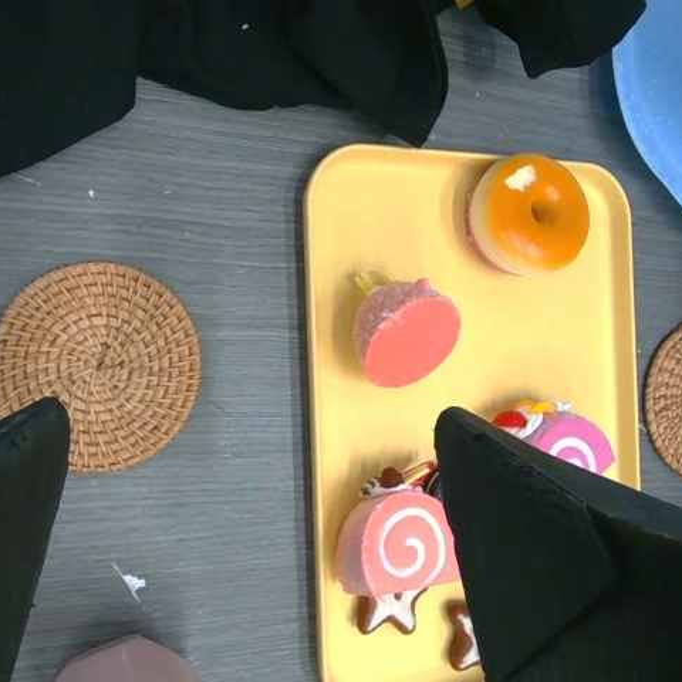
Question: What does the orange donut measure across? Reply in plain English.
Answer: Just about 6.8 cm.

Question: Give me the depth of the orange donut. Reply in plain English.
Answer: 33.1 cm, roughly.

